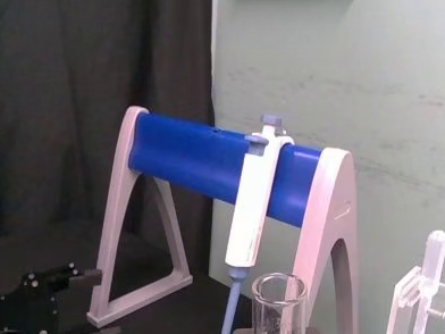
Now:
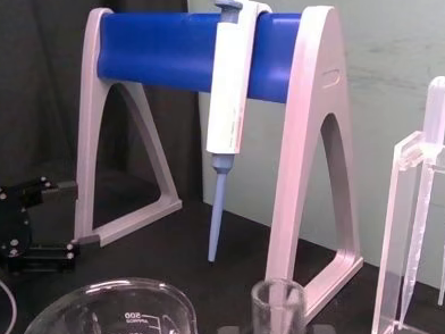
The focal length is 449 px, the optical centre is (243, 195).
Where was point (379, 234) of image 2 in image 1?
[378, 315]
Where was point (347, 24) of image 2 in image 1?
[360, 118]
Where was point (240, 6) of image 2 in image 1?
[266, 142]
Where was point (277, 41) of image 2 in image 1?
[297, 172]
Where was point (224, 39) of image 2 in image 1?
[249, 169]
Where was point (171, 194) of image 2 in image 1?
[183, 270]
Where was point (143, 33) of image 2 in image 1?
[175, 138]
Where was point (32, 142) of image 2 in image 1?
[54, 200]
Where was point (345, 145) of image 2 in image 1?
[351, 262]
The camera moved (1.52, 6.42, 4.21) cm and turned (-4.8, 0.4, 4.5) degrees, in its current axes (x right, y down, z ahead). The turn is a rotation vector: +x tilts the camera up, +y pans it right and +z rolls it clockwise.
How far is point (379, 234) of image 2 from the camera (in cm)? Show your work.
Match in image 1: (378, 315)
Lens distortion: small
Without the rotation = (378, 315) rotated by (4.8, -0.4, -4.5) degrees = (380, 265)
Shift in y = 265 - 234 = 31 px
Pixels from centre = 265 - 195 = 70 px
Depth = (focal length · move down - pixels from centre · move ahead) / shift = (449 · 6.42 - 70 · 4.21) / 31 = (2882.58 - 294.7) / 31 = 2587.88 / 31 = 83.5 cm
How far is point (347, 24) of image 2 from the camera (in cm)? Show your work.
Match in image 1: (360, 118)
Lens distortion: small
Without the rotation = (360, 118) rotated by (4.8, -0.4, -4.5) degrees = (351, 70)
Shift in y = 70 - 24 = 46 px
Pixels from centre = 70 - 195 = -125 px
Depth = (focal length · move down - pixels from centre · move ahead) / shift = (449 · 6.42 - (-125) · 4.21) / 46 = (2882.58 - (-526.25)) / 46 = 3408.83 / 46 = 74.1 cm
